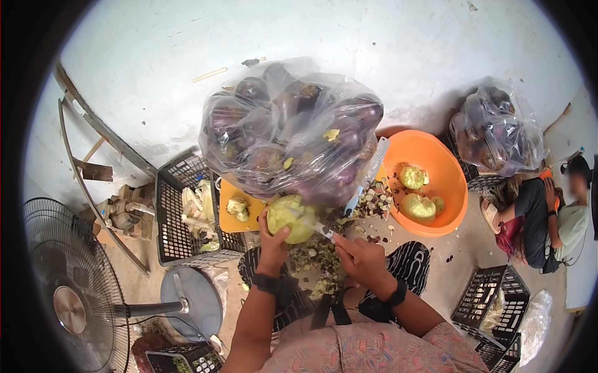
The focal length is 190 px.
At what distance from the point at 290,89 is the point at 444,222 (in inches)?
31.88

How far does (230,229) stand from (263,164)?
0.328 m

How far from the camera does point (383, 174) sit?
645mm

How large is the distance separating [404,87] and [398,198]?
1.775 ft

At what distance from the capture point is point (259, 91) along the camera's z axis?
45.4cm

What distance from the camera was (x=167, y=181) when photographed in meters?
0.744

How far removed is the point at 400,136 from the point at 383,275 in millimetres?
793

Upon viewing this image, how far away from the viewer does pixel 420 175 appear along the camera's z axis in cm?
83.4

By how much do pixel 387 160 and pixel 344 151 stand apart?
24.19 inches

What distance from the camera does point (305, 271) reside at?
80.8 cm

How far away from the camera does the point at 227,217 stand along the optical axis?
1.942ft

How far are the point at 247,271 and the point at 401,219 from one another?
0.572m

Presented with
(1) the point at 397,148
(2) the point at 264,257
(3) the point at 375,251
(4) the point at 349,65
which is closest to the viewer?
(3) the point at 375,251

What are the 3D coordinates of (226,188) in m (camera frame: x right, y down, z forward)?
(-0.308, -0.032, 0.611)

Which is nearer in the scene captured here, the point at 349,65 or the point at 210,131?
the point at 210,131

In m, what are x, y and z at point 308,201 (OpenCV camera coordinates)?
(-0.020, 0.009, 0.476)

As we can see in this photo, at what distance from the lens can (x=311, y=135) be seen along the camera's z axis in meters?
0.392

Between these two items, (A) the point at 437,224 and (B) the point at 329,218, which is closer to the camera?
(B) the point at 329,218

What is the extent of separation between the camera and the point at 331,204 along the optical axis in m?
0.549

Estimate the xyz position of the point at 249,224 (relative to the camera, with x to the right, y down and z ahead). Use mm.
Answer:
(-214, 87, 584)

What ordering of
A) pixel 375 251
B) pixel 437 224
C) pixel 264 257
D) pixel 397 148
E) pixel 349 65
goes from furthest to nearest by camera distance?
pixel 397 148
pixel 437 224
pixel 349 65
pixel 264 257
pixel 375 251

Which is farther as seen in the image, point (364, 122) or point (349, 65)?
point (349, 65)

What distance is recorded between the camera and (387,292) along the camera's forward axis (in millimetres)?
300
